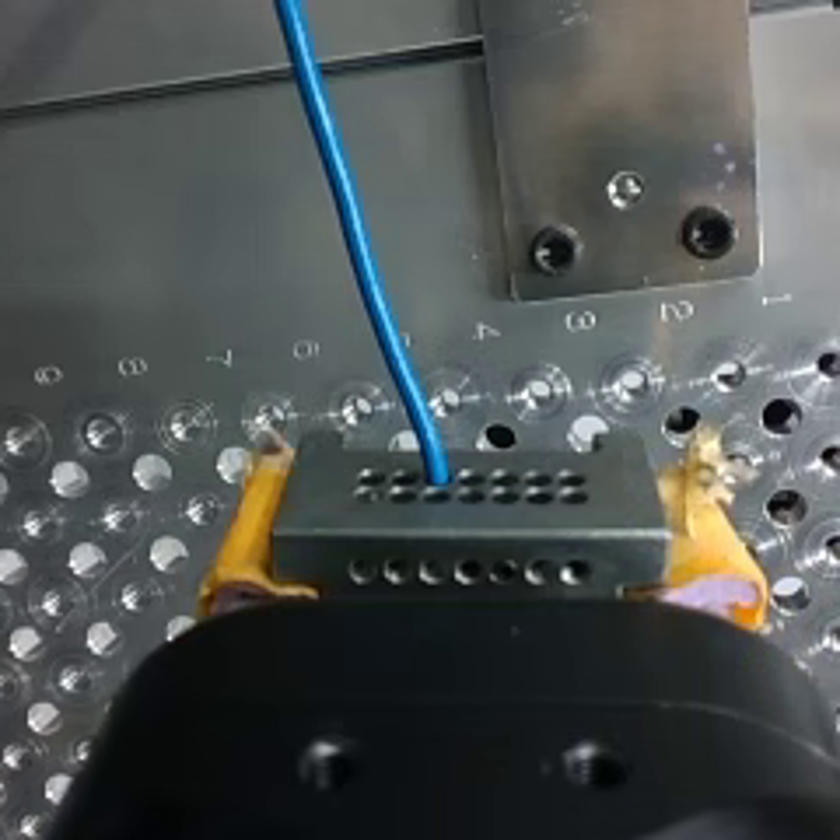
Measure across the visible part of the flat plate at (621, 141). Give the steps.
Real size ≈ 5.1 cm
Opposite edges: (498, 151), (753, 137)
Apparent size = √((753 − 498)² + (151 − 137)²) = 255 px
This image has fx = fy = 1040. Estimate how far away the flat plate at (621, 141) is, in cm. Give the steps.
Distance from the camera = focal length × real size ÷ apparent size = 1040 × 5.1 ÷ 255 = 20.8 cm
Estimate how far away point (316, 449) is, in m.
0.133
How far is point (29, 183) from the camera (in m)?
0.232
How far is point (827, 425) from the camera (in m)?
0.224
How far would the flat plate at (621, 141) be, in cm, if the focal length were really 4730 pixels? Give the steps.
Distance from the camera = focal length × real size ÷ apparent size = 4730 × 5.1 ÷ 255 = 94.6 cm
